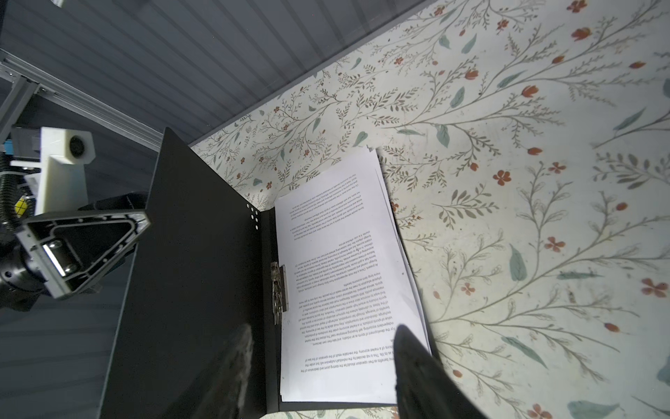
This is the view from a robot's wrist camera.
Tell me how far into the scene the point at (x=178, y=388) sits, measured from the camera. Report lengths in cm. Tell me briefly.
I'd say 22.6 centimeters.

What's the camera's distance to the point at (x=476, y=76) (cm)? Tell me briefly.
Around 32.0 centimeters.

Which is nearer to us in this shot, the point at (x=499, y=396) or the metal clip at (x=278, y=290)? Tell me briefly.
Going with the point at (x=499, y=396).

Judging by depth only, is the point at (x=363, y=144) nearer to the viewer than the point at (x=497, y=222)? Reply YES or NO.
NO

